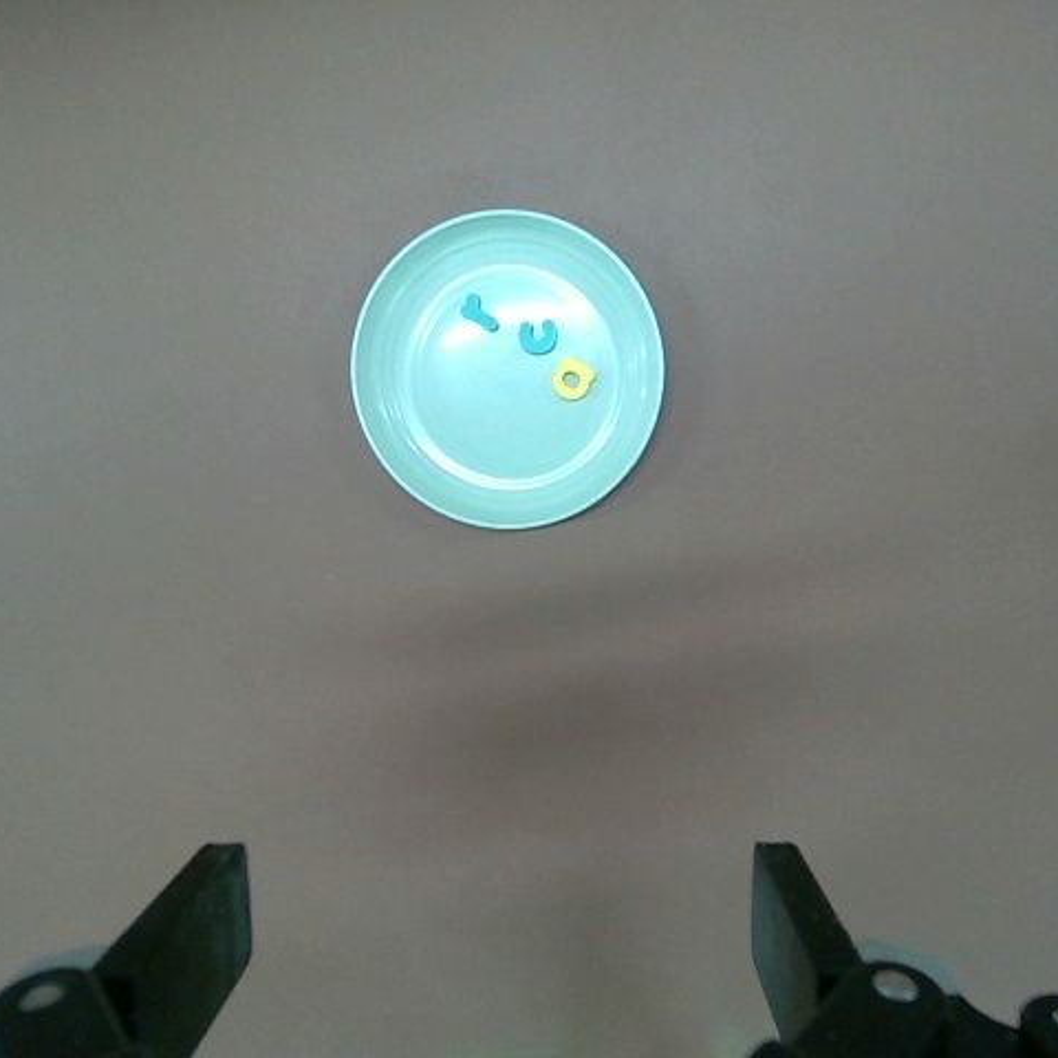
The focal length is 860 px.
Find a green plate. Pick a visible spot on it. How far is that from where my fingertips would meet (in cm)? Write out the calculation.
Where the fingertips would meet: at (504, 861), depth ≈ 16.4 cm
Green plate: at (470, 424), depth ≈ 55.9 cm
Forward = object depth − fingertip depth = 55.9 − 16.4 = 39.5 cm
Right of the fingertips ≈ -4.7 cm
Down from the fingertips ≈ -13.7 cm
Distance = √(forward² + right² + down²) = √(39.5² + (-4.7)² + (-13.7)²) = 42.1 cm
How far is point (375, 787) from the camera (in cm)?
61.3
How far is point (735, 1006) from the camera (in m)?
0.634
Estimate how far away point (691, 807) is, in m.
0.608
